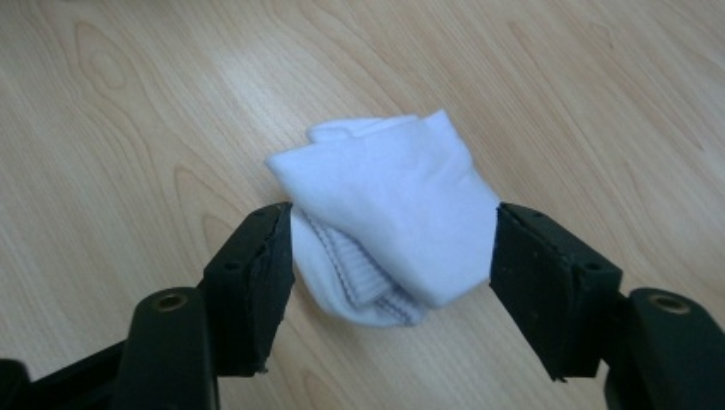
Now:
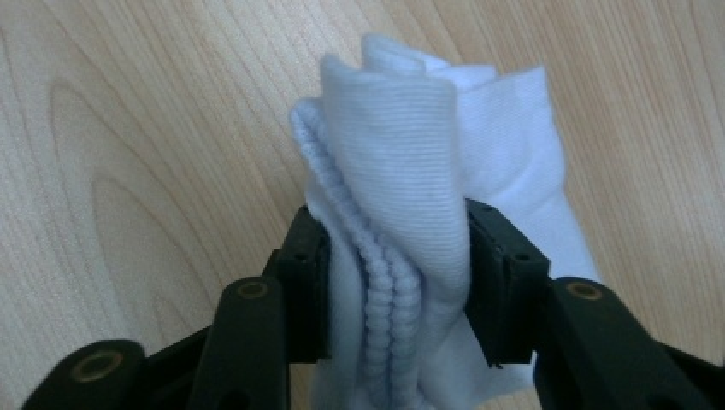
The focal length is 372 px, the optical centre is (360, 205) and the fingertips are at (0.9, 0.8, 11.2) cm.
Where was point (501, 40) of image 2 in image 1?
[426, 101]
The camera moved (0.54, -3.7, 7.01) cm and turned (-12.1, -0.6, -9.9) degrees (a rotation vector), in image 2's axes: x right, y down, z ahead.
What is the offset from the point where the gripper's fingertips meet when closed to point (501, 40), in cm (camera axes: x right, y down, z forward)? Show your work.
In image 1: (426, 101)
Lens distortion: small
Without the rotation = (426, 101) rotated by (12.1, 0.6, 9.9) degrees = (461, 25)
Disparity in x = 461 - 501 = -40 px
Pixels from centre = 461 - 360 = 101 px
Depth = (focal length × move right - pixels from centre × move ahead) / disparity = (372 × 0.54 - 101 × 7.01) / (-40) = (200.88 - 708.01) / (-40) = -507.13 / (-40) = 12.7 cm
Right of the camera = (x - centre x) × depth / focal length = (501 - 360) × 12.7 / 372 = 4.8 cm
Down from the camera = (y - centre y) × depth / focal length = (40 - 205) × 12.7 / 372 = -5.6 cm
Offset = (right, down, depth) - fingertips = (4.8, -5.6, 12.7) - (0.9, 0.8, 11.2) = (3.9, -6.4, 1.5) cm
Would the fingertips close on that exact spot? no
